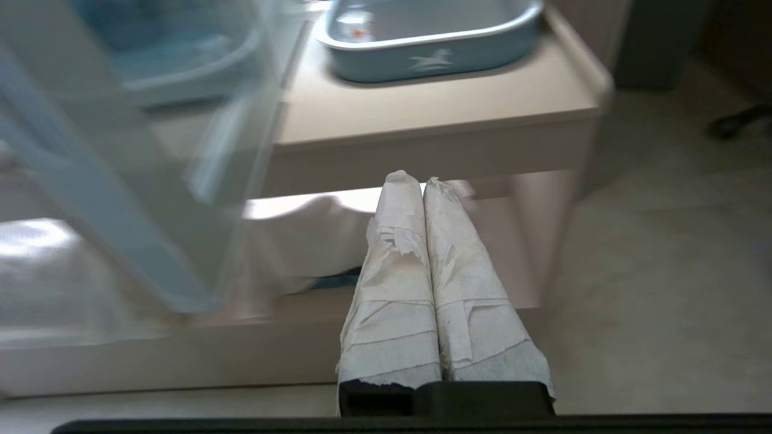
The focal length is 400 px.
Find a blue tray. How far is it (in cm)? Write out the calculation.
Location: (431, 41)
Edges: (319, 41), (538, 41)
Size in the image = 538 − 319 = 219 px
Actual size ≈ 32.6 cm
Distance from the camera = focal length × actual size / size in the image = 400 × 32.6 / 219 = 59.5 cm
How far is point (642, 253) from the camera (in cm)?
134.0
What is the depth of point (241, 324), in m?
0.915
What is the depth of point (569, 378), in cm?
110.5
